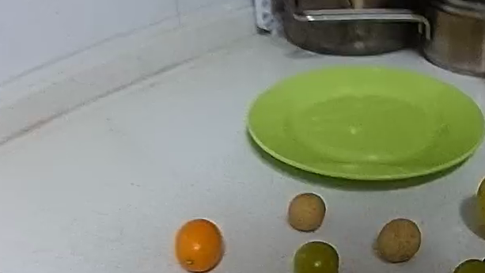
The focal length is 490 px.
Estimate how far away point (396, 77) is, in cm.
51.8
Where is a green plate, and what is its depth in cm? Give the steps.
Location: (337, 123)
Edge pixels: (248, 123), (484, 123)
Size in pixels = 484 - 248 = 236 px
Real size: about 21.7 cm
Distance from the camera = focal length * real size / size in pixels = 490 * 21.7 / 236 = 45.1 cm
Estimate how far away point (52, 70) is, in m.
0.513
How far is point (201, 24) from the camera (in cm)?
63.6
